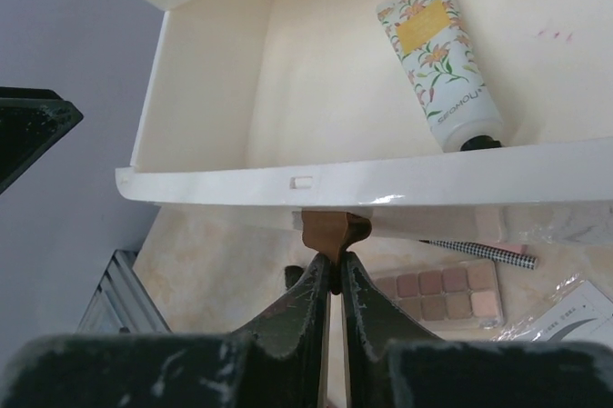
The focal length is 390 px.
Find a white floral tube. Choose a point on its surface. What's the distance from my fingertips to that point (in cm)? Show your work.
Where the fingertips would meet: at (337, 259), depth ~ 14.9 cm
White floral tube: at (418, 15), depth ~ 18.0 cm
Ahead = object depth - fingertip depth = 18.0 - 14.9 = 3.1 cm
Right of the fingertips ~ 3.7 cm
Down from the fingertips ~ -10.8 cm
Total distance = sqrt(ahead**2 + right**2 + down**2) = sqrt(3.1**2 + 3.7**2 + (-10.8)**2) = 11.8 cm
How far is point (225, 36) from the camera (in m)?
0.236
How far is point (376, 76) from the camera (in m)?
0.201
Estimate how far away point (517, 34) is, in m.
0.169
